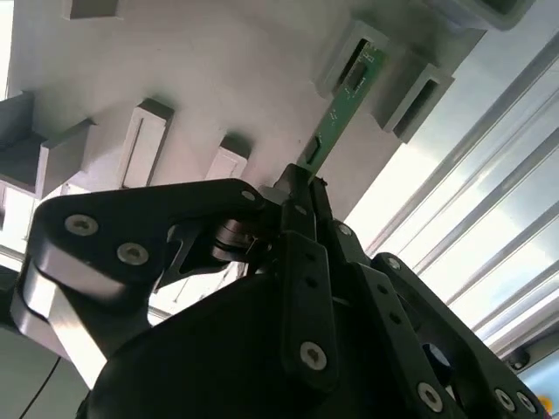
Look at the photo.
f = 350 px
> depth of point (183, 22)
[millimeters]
165
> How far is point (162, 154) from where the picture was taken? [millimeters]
201
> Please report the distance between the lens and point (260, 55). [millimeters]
172
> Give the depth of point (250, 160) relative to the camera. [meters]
0.201
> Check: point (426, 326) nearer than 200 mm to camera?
yep
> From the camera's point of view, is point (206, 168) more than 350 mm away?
nope
